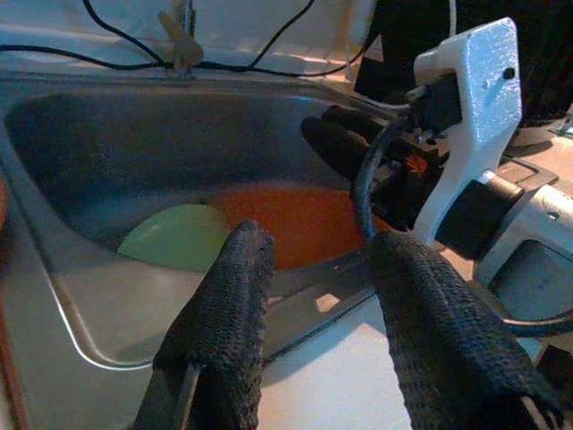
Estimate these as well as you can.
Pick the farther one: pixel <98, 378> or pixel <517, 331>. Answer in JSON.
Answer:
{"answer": "pixel <517, 331>"}
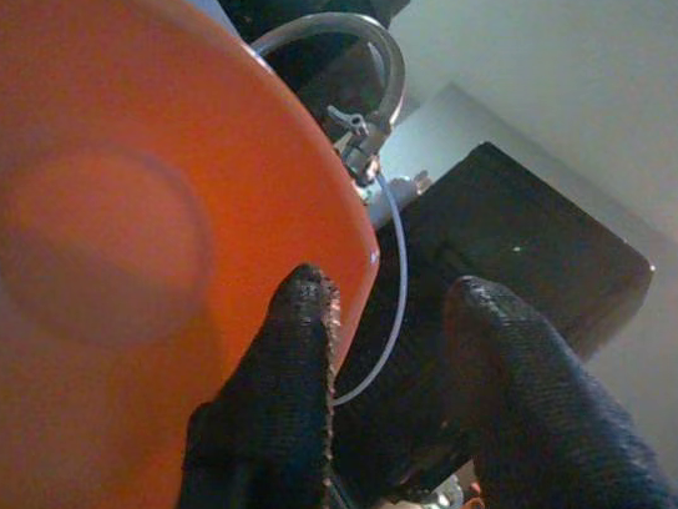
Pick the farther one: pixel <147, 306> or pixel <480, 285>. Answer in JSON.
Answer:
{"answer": "pixel <147, 306>"}
